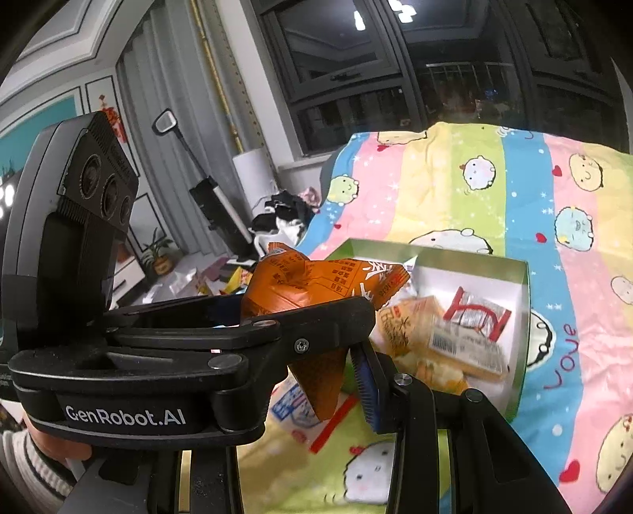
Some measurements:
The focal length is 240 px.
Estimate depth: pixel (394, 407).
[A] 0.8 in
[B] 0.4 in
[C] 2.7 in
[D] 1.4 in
[C]
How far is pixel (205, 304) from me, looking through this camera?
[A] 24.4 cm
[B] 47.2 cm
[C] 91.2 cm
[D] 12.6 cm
[D]
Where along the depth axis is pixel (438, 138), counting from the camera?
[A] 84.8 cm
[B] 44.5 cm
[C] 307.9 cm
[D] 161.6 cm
[B]
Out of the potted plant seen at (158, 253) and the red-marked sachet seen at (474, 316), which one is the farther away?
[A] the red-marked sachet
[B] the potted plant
[B]
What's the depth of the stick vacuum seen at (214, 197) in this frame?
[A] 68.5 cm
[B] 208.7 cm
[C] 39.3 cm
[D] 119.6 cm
[D]
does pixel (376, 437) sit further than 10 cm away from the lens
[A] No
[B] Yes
[B]
